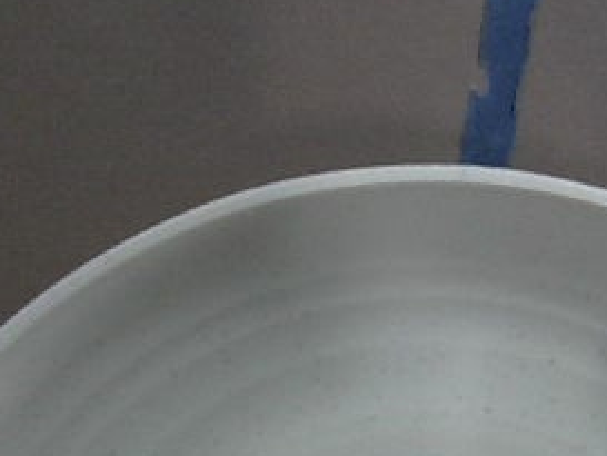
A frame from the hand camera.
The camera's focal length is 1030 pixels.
**What distance is the spot at (283, 408) from the camera at? No need to be exact.**
181 mm.

**What is the distance between the camera and the spot at (274, 276)? No need to be exact.**
174 mm.

**Check which of the spot at (405, 14) and the spot at (190, 256) is farther from the camera.**
The spot at (405, 14).

**please estimate depth for the spot at (267, 156)
No need to be exact.**
195 mm.

**How far back from the lens is the spot at (201, 345)? No need to be exact.**
178 mm.

**From this vantage point, how far off is the spot at (219, 223)? No need to be exact.**
166 mm.

**Report the point-to-point distance between the spot at (190, 256) and the spot at (201, 345). No need to be exact.**
18 mm.

